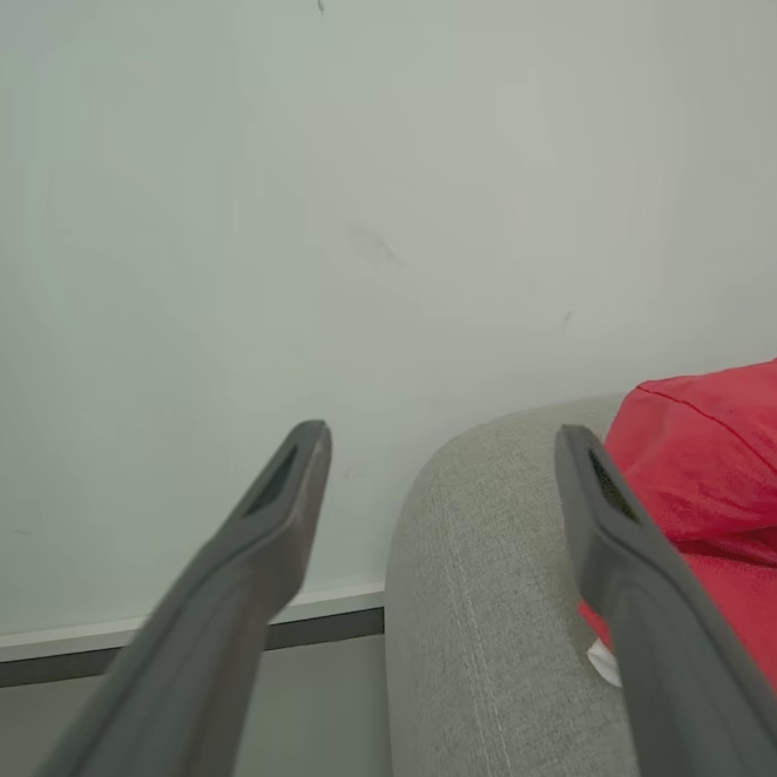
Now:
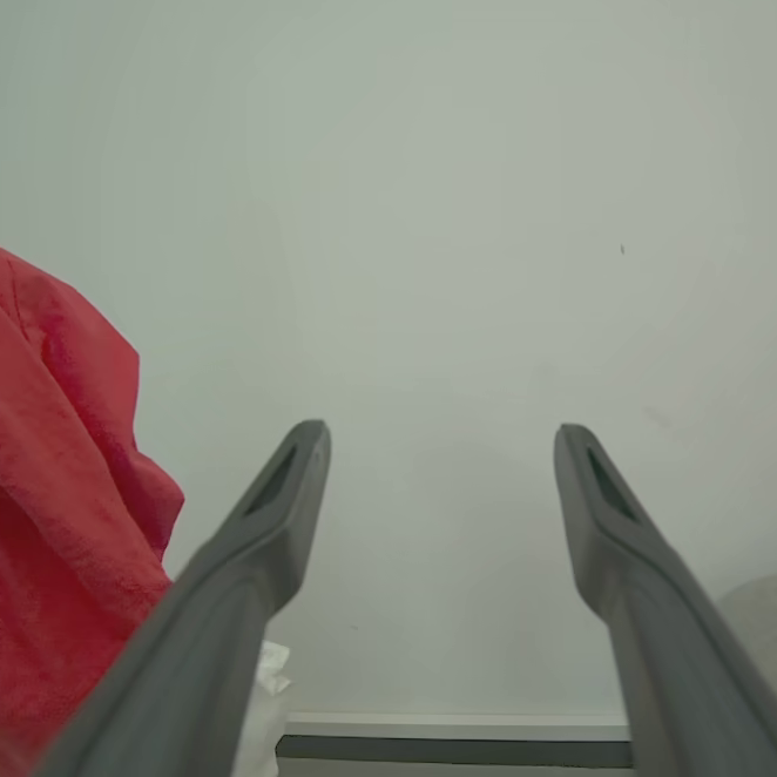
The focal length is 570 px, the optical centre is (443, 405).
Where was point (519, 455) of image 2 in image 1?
[204, 291]
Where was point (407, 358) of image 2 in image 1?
[17, 142]
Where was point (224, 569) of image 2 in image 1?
on the gripper
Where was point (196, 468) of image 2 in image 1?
out of view
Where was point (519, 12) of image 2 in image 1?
out of view
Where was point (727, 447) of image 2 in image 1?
[457, 282]
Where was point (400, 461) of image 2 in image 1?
[32, 300]
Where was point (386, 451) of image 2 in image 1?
[7, 285]
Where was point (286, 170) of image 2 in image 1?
out of view
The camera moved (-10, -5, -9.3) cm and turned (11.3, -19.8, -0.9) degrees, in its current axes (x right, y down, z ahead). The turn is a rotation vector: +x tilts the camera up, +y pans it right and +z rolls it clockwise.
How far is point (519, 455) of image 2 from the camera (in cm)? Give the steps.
Same point in image 1: (204, 291)
Lens distortion: small
Without the rotation = (204, 291) rotated by (-11.3, 19.8, 0.9) degrees = (417, 408)
Parallax in x = 417 - 519 = -102 px
Pixels from centre = 417 - 443 = -26 px
Depth = (focal length * move right - pixels from centre * move ahead) / parallax = (570 * (-10) - (-26) * (-9.3)) / (-102) = (-5700 - 241.8) / (-102) = -5941.8 / (-102) = 58.3 cm
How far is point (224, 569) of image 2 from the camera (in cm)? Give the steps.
Same point in image 1: it moves with the camera, so can't triangulate
Estimated depth ≈ 7.7 cm
